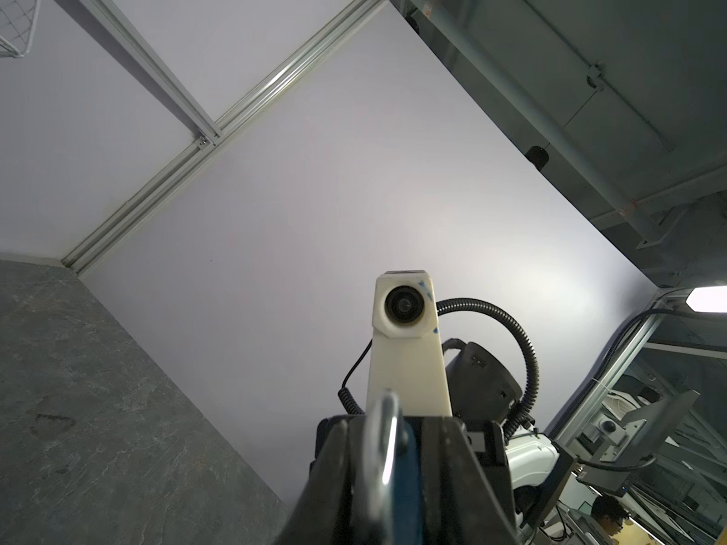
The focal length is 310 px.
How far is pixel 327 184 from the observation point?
747 millimetres

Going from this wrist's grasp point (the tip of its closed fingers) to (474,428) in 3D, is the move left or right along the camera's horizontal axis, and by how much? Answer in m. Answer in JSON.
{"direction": "right", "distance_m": 0.055}

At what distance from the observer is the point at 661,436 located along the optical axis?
1.688 feet

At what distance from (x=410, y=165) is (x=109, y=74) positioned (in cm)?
57.0

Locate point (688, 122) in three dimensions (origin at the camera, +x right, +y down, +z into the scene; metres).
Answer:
(2.258, -0.975, 1.934)

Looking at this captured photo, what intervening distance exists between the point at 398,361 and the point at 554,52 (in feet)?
10.438

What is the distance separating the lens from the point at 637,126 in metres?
2.182

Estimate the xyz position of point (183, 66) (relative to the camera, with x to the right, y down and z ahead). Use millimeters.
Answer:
(-317, -344, 568)

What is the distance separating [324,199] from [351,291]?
217 mm

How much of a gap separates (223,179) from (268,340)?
36.6 centimetres

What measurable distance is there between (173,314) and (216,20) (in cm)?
54.7

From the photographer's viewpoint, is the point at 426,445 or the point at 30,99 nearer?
the point at 426,445

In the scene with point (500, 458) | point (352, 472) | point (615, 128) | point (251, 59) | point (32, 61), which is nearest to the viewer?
point (352, 472)

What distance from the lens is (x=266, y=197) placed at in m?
0.742

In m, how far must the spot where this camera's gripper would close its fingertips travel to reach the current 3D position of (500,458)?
0.099

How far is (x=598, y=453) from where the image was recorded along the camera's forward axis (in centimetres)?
65.8

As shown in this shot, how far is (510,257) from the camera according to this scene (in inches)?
29.01

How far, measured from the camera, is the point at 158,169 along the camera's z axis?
710 millimetres

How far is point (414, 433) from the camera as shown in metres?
0.086

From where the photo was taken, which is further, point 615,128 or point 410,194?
point 615,128

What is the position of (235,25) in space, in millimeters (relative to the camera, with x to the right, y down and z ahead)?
(-235, -428, 583)

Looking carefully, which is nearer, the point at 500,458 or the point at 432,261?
the point at 500,458

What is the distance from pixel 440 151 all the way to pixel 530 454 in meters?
0.635

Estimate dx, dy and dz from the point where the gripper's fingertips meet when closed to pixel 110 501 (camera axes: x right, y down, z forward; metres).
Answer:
(-0.304, 0.203, 0.296)

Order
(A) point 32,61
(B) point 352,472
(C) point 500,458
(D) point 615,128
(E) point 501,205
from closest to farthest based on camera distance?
(B) point 352,472 → (C) point 500,458 → (A) point 32,61 → (E) point 501,205 → (D) point 615,128

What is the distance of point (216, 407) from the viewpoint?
69.0cm

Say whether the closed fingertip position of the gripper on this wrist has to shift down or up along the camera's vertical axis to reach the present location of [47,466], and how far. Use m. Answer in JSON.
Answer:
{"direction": "down", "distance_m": 0.151}
